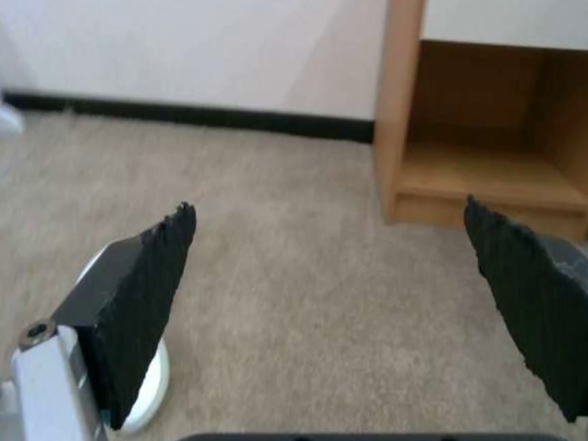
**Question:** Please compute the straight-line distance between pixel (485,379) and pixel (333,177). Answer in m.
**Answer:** approx 0.473 m

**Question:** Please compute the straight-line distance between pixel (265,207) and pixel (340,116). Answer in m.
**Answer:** approx 0.357 m

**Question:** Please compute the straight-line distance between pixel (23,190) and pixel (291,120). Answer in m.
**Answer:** approx 0.645 m

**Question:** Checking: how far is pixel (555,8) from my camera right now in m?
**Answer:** Its depth is about 0.482 m.

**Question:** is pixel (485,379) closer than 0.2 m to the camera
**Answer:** no

